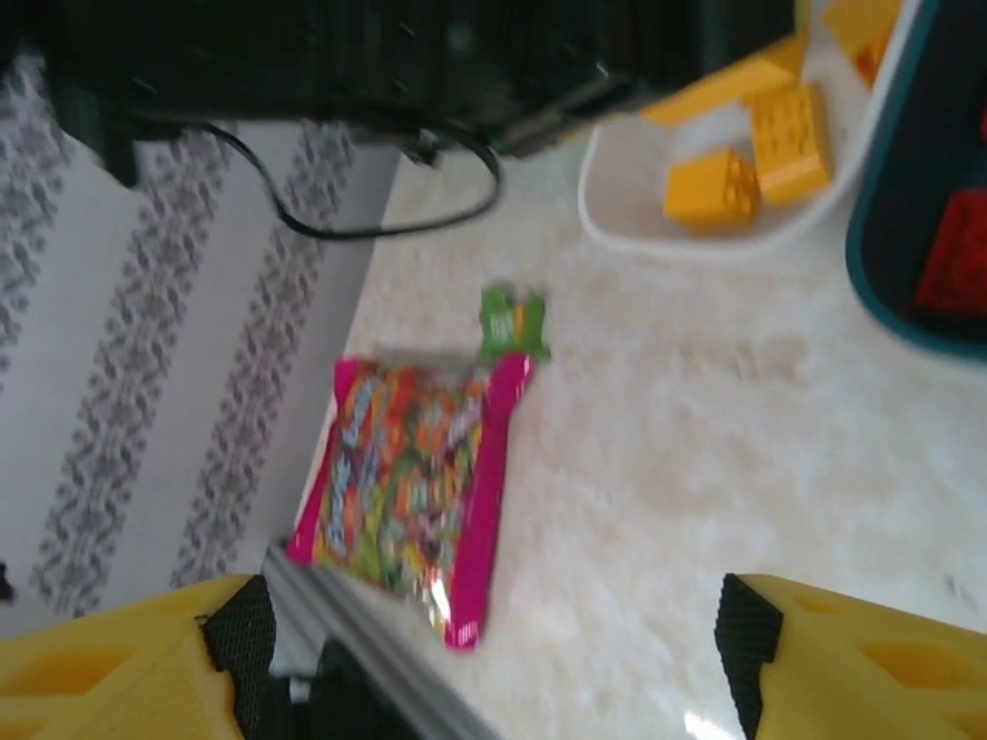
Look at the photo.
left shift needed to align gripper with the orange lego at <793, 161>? no
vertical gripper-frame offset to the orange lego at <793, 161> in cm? up: 3.7 centimeters
